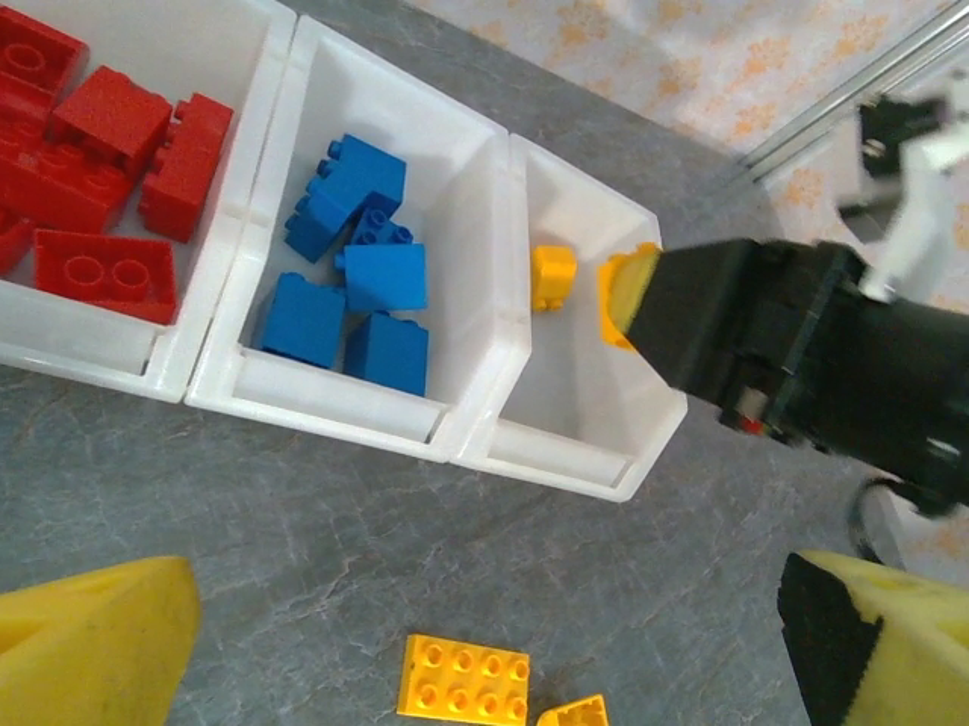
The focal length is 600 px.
Viewed through the wrist-mounted camera, the yellow toy brick located at (456, 681) is displaced vertically from the gripper's boresight by 171 millimetres down.
Measured against the claw, the blue lego located at (300, 325) lies left.
The approach-axis offset between the TCP and the red lego located at (115, 273) is 158 millimetres.
Ignoring sideways offset, the yellow toy brick located at (456, 681) is ahead of the fingertips along the gripper's axis by 108 millimetres.
Laterally, the yellow toy brick located at (456, 681) lies away from the gripper tips by 12 millimetres to the left.
